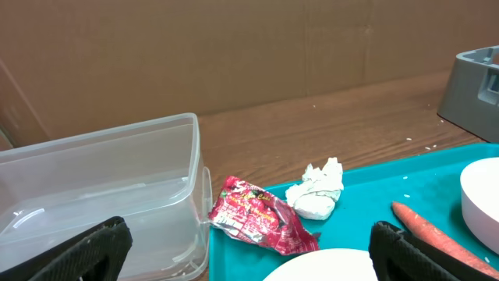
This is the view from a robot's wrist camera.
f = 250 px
1. Suppose a camera move to centre the plate at (340, 264) is too large. Which side of centre will the plate at (340, 264) end up on, left or right?
left
2. If this image were spun half a turn, would the gripper appear left of the tissue?
no
